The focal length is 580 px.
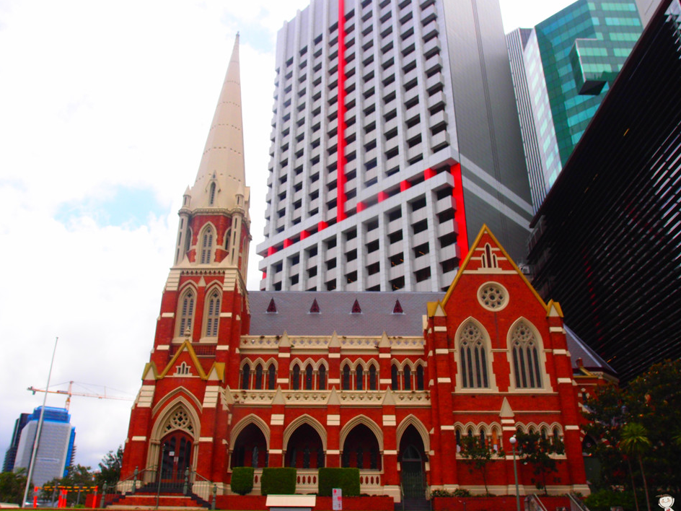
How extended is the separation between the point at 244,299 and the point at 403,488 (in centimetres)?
1741

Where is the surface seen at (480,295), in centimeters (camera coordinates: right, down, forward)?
(958, 275, 3977)

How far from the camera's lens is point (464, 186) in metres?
72.5

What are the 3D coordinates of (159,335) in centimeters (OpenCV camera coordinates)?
(-1230, 548, 3951)

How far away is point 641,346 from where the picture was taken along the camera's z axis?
41975 millimetres

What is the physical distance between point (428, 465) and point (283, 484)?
929cm

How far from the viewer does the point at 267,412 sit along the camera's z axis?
37.5 metres

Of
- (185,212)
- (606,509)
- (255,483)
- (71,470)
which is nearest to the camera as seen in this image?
(606,509)

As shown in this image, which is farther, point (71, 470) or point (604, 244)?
point (71, 470)

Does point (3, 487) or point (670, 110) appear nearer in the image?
point (670, 110)

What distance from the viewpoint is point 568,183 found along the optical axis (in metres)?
55.0

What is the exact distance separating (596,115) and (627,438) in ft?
92.0

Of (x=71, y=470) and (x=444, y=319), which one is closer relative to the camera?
(x=444, y=319)

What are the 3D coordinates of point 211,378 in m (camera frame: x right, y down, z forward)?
(-7.98, 7.62, 35.93)

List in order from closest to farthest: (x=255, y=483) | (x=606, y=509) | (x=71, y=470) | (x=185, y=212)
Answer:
(x=606, y=509)
(x=255, y=483)
(x=185, y=212)
(x=71, y=470)

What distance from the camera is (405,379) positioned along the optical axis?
41129 mm

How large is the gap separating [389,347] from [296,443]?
907cm

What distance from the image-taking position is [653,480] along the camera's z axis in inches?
1136

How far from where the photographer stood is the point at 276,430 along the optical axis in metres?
36.3

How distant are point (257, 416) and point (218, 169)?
2010 centimetres

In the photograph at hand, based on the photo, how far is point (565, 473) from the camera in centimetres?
3475

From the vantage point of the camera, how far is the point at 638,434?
93.7 feet

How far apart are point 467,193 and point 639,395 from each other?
4470cm
